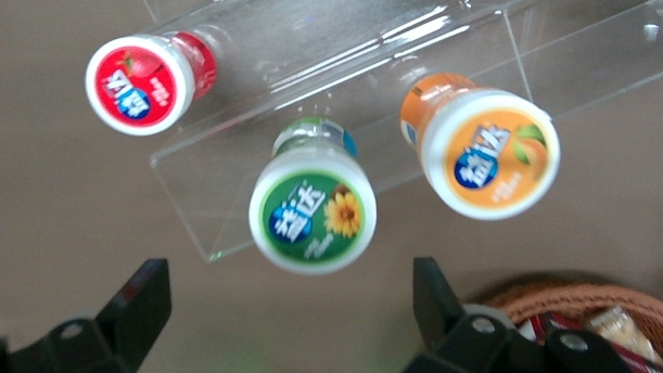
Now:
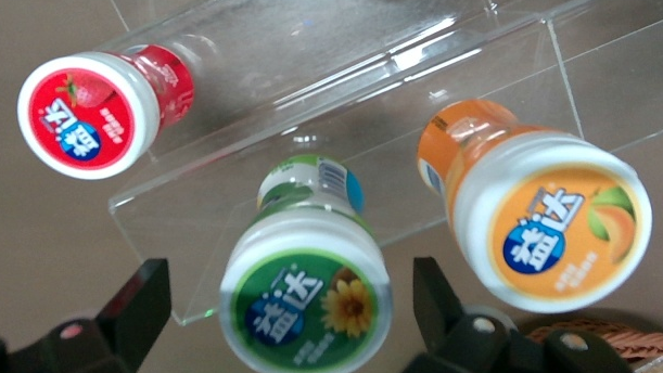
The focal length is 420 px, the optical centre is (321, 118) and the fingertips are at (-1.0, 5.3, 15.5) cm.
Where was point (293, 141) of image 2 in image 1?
[300, 110]
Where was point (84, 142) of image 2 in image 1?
[137, 105]
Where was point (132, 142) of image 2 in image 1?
[175, 105]
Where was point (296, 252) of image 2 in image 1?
[305, 173]
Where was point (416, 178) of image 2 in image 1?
[399, 138]
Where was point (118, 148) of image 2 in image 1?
[164, 109]
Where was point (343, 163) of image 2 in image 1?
[341, 124]
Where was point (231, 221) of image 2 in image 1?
[250, 173]
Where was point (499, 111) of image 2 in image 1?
[462, 79]
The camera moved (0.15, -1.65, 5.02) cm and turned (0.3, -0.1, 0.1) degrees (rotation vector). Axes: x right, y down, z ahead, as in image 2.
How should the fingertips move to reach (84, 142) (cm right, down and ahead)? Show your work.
In image 1: (137, 105)
Lens distortion: small
Without the rotation = (137, 105) rotated by (-0.3, 0.1, -0.1) degrees = (138, 108)
Shift in x = 138 - 84 = 54 px
Pixels from centre = 138 - 321 = -183 px
Depth = (focal length × move right - pixels from centre × move ahead) / shift = (420 × 0.15 - (-183) × 5.02) / 54 = (63 - (-918.66)) / 54 = 981.66 / 54 = 18.2 cm
Right of the camera = (x - centre x) × depth / focal length = (84 - 321) × 18.2 / 420 = -10.3 cm
Down from the camera = (y - centre y) × depth / focal length = (142 - 118) × 18.2 / 420 = 1.0 cm
Offset = (right, down, depth) - fingertips = (-10.3, 1.0, 18.2) - (-1.0, 5.3, 15.5) = (-9.3, -4.3, 2.7) cm
Is that point where the fingertips would close? no
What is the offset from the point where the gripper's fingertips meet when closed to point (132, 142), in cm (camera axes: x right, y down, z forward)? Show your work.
In image 1: (175, 105)
Lens distortion: small
Without the rotation = (175, 105) rotated by (-0.3, 0.1, -0.1) degrees = (176, 107)
Shift in x = 176 - 132 = 44 px
Pixels from centre = 176 - 321 = -145 px
Depth = (focal length × move right - pixels from centre × move ahead) / shift = (420 × 0.15 - (-145) × 5.02) / 44 = (63 - (-727.9)) / 44 = 790.9 / 44 = 18.0 cm
Right of the camera = (x - centre x) × depth / focal length = (132 - 321) × 18.0 / 420 = -8.1 cm
Down from the camera = (y - centre y) × depth / focal length = (142 - 118) × 18.0 / 420 = 1.0 cm
Offset = (right, down, depth) - fingertips = (-8.1, 1.0, 18.0) - (-1.0, 5.3, 15.5) = (-7.1, -4.3, 2.5) cm
Is that point where the fingertips would close? no
